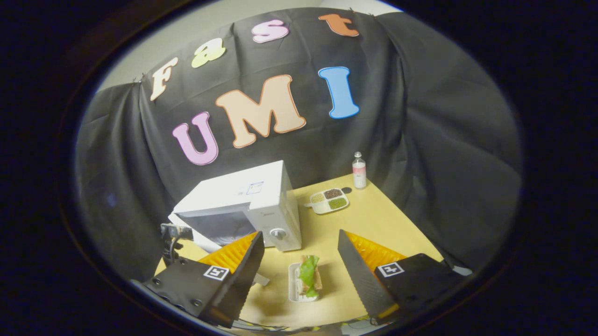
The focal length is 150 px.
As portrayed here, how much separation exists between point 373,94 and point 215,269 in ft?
2.762

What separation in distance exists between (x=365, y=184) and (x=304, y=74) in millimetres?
635

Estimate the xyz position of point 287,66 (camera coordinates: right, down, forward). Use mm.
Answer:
(-57, -540, 519)

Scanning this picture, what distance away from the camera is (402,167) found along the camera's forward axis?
76.0 cm

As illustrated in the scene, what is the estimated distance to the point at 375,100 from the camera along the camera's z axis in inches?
23.60

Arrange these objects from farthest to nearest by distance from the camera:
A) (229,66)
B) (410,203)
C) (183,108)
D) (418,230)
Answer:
1. (410,203)
2. (183,108)
3. (229,66)
4. (418,230)

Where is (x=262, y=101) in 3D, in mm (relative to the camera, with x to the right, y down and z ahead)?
(-167, -355, 589)

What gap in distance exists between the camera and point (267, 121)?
634mm

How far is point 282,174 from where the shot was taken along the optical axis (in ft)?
1.629

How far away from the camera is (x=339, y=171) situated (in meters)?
0.777

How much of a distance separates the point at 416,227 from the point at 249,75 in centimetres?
95.7

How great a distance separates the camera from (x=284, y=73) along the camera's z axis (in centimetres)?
53.4

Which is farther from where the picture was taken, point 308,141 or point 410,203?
point 410,203

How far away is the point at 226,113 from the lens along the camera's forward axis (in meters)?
0.597

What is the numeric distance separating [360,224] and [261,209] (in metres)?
0.350

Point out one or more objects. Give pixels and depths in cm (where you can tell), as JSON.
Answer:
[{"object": "small bottle", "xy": [358, 171], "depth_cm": 61.1}, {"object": "white microwave", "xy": [261, 196], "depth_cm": 37.4}, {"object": "small white tray", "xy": [294, 291]}]

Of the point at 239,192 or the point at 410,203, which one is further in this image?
the point at 410,203

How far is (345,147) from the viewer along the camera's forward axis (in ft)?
2.365
